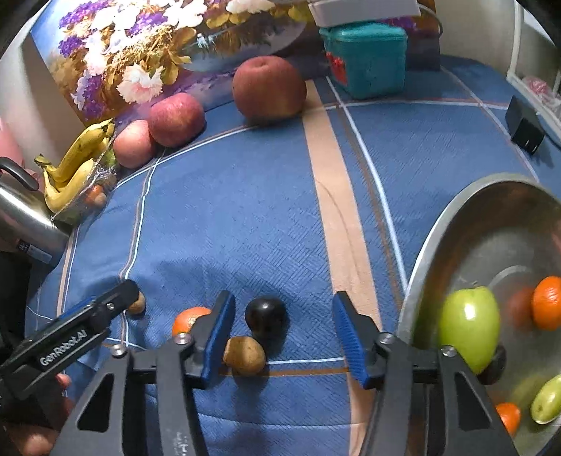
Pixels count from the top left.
Q: Is the gap between the camera and the point at (321, 307) smaller than 6.5 cm?
Options: No | Yes
A: No
Q: Estimate the distance that separates the point at (152, 132) and the point at (320, 237).
Options: 47.4 cm | 25.5 cm
A: 25.5 cm
Q: the depth at the point at (281, 364)?
Options: 12.2 cm | 3.4 cm | 6.4 cm | 1.8 cm
A: 12.2 cm
Q: The point at (320, 237) closer than the point at (313, 53)?
Options: No | Yes
A: Yes
Q: For this image, determine the depth of the point at (469, 250).
Options: 15.8 cm | 22.3 cm | 31.4 cm | 11.2 cm
A: 11.2 cm
Q: Determine whether the point at (152, 132) is positioned farther from the camera than the point at (428, 338).
Options: Yes | No
A: Yes
Q: What is the Euclidean distance between the point at (313, 53) and the point at (428, 338)?
Options: 32.3 cm | 18.3 cm
A: 32.3 cm
